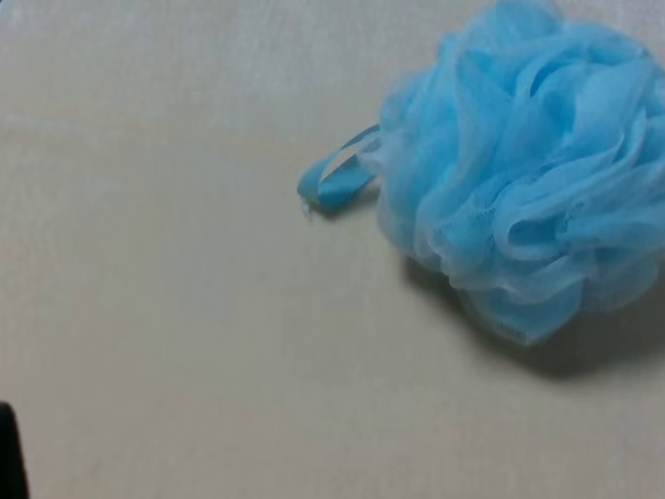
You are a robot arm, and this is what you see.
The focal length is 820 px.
[request] how about pixel <602, 108>, is it farther than 20 inches from the camera
[reply] no
[request] Does pixel <646, 242> appear deeper in the image than pixel <265, 327>?
[reply] no
[request] For pixel <402, 122> and pixel <269, 224>, which is farther from the camera?
[reply] pixel <269, 224>
